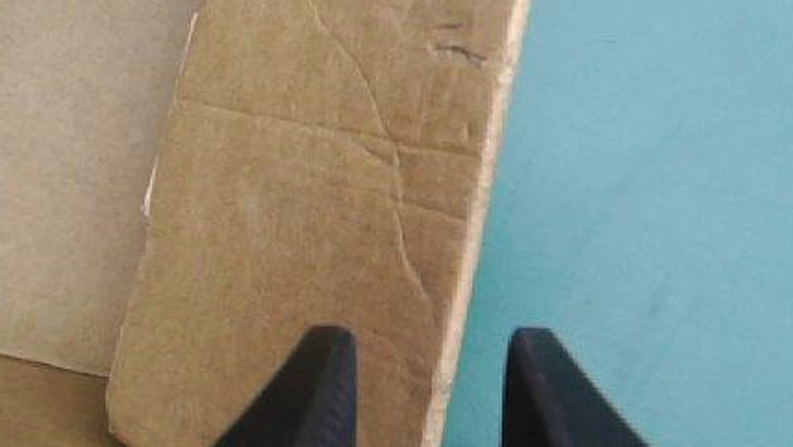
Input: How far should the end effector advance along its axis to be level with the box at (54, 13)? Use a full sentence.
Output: Measured along the approach axis, the fingertips are short of the box by 7.3 inches.
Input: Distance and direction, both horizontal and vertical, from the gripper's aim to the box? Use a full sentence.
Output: The lateral and vertical move bringing the gripper in line with the box is 4.6 inches left and 0.4 inches up.
